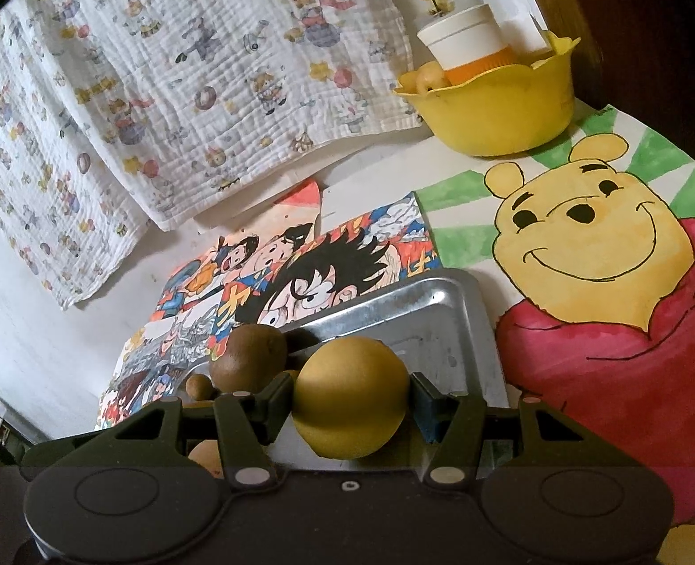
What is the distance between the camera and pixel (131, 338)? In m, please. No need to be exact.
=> 0.47 meters
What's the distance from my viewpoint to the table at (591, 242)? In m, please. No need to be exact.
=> 0.18 meters
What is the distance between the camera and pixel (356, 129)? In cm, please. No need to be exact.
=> 41 centimeters
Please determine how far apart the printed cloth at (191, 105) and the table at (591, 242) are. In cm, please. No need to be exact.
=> 49 centimeters
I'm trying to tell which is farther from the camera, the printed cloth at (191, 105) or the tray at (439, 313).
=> the printed cloth
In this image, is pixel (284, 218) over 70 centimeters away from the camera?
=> no
